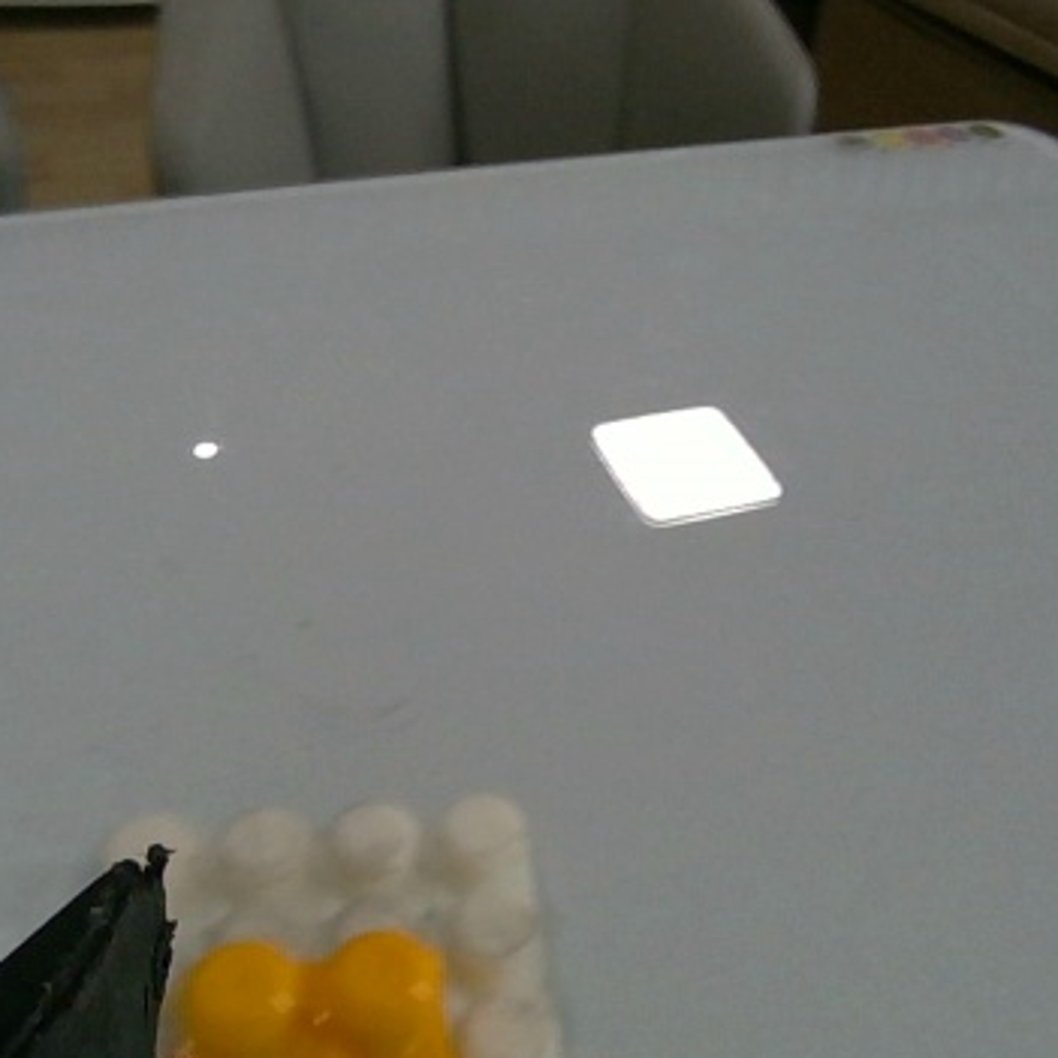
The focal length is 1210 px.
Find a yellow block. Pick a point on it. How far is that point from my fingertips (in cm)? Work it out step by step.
Where the fingertips would meet: at (622, 842), depth ≈ 10.2 cm
Yellow block: at (314, 1035), depth ≈ 25.5 cm
Forward = object depth − fingertip depth = 25.5 − 10.2 = 15.3 cm
Right of the fingertips ≈ -5.2 cm
Down from the fingertips ≈ 7.4 cm
Straight-line distance = √(forward² + right² + down²) = √(15.3² + (-5.2)² + 7.4²) = 17.8 cm
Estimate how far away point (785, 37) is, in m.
0.831
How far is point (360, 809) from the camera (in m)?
0.337
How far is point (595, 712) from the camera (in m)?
0.405
